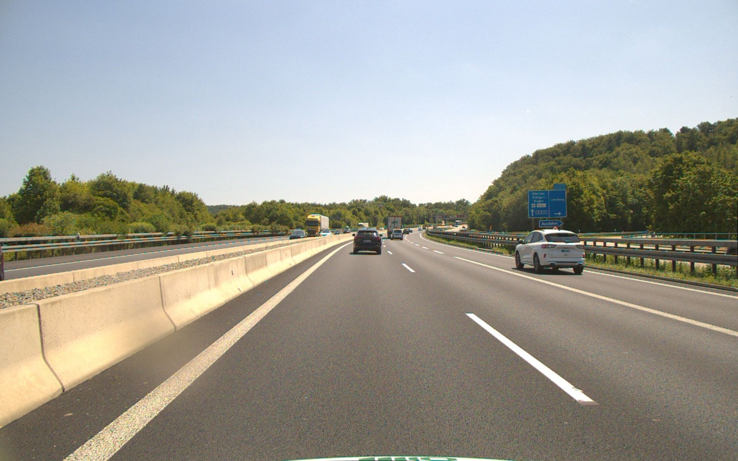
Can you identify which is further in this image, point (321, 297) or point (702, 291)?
point (702, 291)

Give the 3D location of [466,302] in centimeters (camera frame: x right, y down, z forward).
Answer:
(199, 157, 1358)

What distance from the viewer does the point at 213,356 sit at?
297 inches

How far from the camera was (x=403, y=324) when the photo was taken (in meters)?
10.2

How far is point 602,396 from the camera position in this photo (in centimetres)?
589

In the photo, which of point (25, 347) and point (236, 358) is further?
point (236, 358)

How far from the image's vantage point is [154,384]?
6220 millimetres

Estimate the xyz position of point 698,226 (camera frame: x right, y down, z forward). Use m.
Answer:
(31.02, 0.00, 59.42)

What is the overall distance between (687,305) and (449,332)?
23.0 feet

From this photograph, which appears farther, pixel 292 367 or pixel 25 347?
pixel 292 367

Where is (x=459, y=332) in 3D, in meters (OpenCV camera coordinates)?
(1.28, 1.54, 9.48)

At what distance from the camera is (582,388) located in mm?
6312

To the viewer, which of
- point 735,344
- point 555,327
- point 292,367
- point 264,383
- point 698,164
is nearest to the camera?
point 264,383

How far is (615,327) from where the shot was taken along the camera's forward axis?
10.2 metres

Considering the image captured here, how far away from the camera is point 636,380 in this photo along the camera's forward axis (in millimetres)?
6436

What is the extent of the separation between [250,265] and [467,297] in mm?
5942

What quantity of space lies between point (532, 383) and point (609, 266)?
2293cm

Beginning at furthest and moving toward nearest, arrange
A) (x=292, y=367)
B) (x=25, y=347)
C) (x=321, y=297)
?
(x=321, y=297), (x=292, y=367), (x=25, y=347)

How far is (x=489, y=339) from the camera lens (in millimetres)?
9017

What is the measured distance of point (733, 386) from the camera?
20.7ft

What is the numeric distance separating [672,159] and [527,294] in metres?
59.7

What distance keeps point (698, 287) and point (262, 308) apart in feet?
44.3

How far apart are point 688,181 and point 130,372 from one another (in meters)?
63.6
